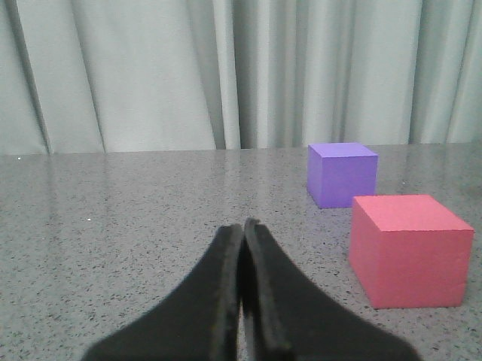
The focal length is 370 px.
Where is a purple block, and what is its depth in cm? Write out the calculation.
Location: (342, 168)
Edge pixels: (307, 175), (376, 175)
Size in pixels = 376 - 307 = 69 px
Actual size: about 8.1 cm
Distance from the camera = focal length * actual size / size in pixels = 370 * 8.1 / 69 = 43.4 cm
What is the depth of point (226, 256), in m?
0.094
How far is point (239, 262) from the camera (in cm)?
10.0
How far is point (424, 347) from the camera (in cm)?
21.8
